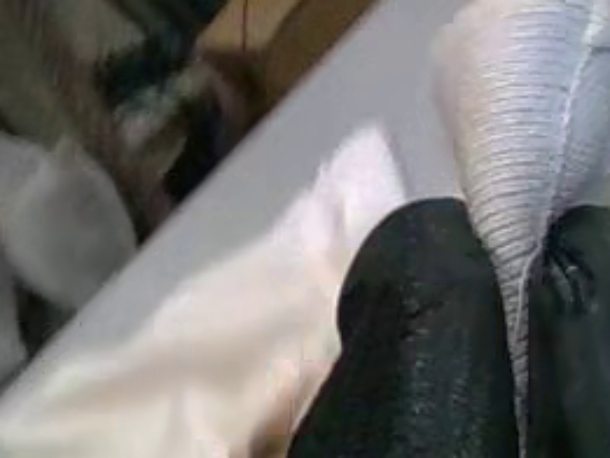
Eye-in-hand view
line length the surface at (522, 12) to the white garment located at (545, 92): 1 cm.
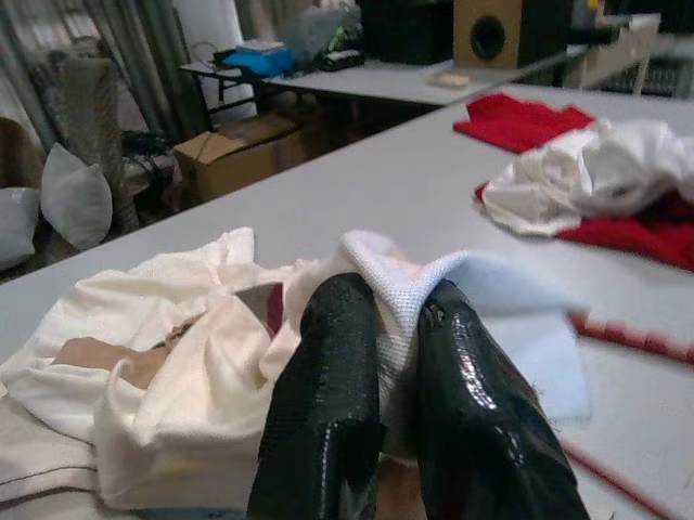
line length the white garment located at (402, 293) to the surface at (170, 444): 18 cm.
